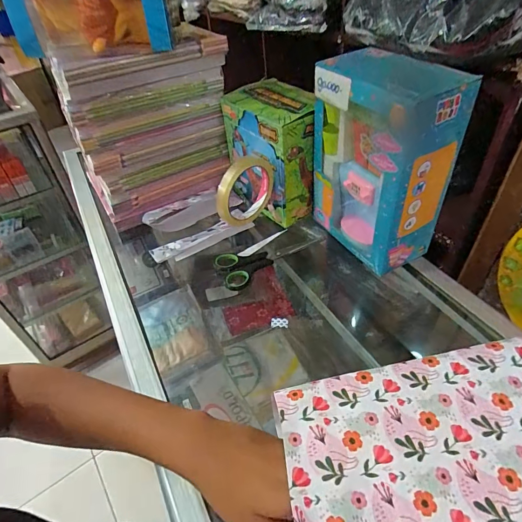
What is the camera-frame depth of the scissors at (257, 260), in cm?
49.3
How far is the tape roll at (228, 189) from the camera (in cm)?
47.5
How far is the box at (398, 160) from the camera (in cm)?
42.6
